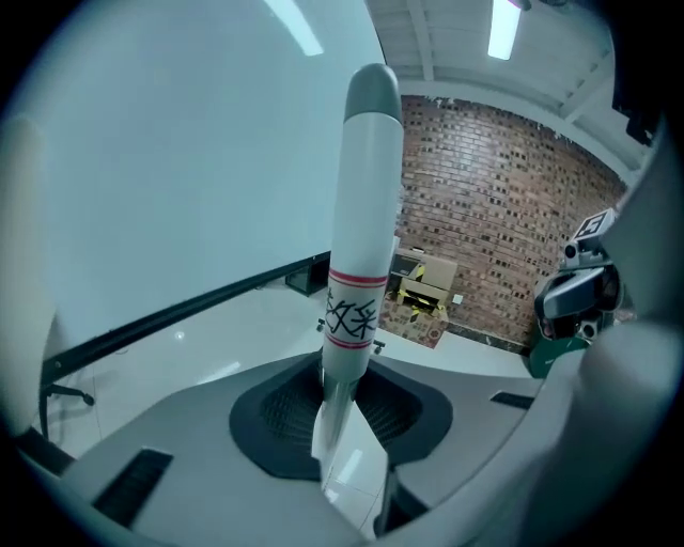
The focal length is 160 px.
Point to a red-striped label, then give the depth in cm.
(355, 309), 7 cm
Let me know the depth of the point at (405, 280). (Unit: cm) Just the number.
132
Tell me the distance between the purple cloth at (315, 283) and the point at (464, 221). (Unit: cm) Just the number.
no purple cloth in this image
